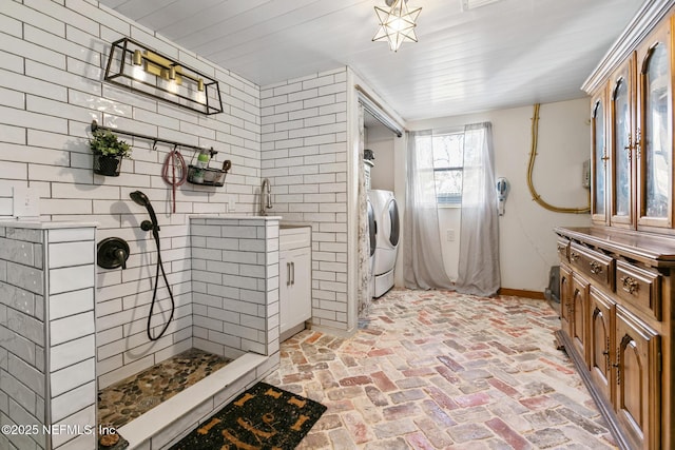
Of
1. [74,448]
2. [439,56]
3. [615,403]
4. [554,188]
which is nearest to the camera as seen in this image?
[74,448]

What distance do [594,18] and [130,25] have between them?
122 inches

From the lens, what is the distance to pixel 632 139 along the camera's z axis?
1720 mm

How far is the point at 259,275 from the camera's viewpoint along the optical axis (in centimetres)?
194

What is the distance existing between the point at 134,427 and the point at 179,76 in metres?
2.24

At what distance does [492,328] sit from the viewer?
2.76m

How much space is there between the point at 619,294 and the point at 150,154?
9.35 feet

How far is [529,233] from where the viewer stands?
369 centimetres

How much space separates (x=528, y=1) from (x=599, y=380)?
2260 mm

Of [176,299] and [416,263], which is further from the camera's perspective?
[416,263]

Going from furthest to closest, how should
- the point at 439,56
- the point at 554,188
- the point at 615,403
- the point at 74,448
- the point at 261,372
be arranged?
the point at 554,188, the point at 439,56, the point at 261,372, the point at 615,403, the point at 74,448

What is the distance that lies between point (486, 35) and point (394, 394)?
8.50ft

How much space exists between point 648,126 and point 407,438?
212cm

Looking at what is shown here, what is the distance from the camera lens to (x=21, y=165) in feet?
4.82

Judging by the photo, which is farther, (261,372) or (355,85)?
(355,85)

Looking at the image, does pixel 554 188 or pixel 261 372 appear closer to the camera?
pixel 261 372

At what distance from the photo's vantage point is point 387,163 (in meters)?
4.42

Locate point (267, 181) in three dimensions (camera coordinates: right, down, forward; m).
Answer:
(-0.72, -0.44, 2.92)

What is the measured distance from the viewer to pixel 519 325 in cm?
283

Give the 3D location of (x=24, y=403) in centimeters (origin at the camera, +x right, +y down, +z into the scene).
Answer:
(-122, 69, 111)

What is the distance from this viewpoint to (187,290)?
2262mm

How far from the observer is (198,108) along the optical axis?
2336 mm

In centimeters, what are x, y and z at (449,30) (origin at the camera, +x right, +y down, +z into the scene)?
(80, -138, 203)
